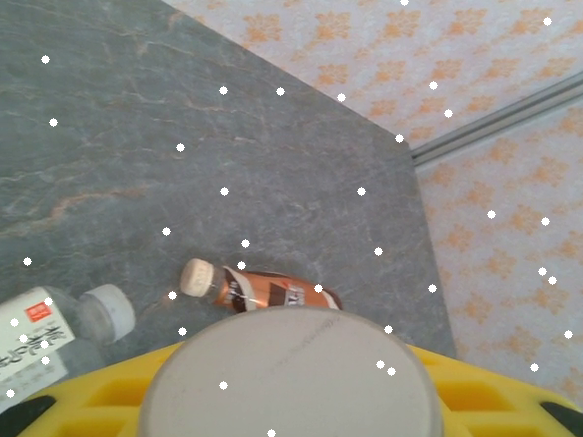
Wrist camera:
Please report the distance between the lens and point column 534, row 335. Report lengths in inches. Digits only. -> 26
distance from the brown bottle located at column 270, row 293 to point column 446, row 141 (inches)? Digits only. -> 24
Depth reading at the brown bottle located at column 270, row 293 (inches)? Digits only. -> 14
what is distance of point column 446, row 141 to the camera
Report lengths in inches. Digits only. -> 32
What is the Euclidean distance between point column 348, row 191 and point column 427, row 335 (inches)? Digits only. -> 11
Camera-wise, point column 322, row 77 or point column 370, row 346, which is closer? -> point column 370, row 346
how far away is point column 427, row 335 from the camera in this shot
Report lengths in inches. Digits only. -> 25
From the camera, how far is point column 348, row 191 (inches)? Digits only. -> 24
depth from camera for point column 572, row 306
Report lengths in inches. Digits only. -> 25
